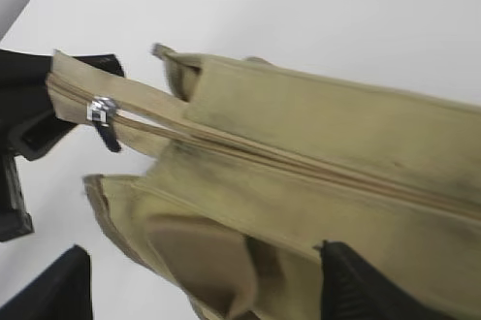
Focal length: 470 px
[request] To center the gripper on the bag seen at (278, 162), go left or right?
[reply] Right.
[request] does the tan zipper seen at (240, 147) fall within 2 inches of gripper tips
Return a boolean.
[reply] False
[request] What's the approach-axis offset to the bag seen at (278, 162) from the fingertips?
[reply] 3.4 inches.
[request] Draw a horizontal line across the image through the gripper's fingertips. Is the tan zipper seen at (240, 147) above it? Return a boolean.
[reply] True.
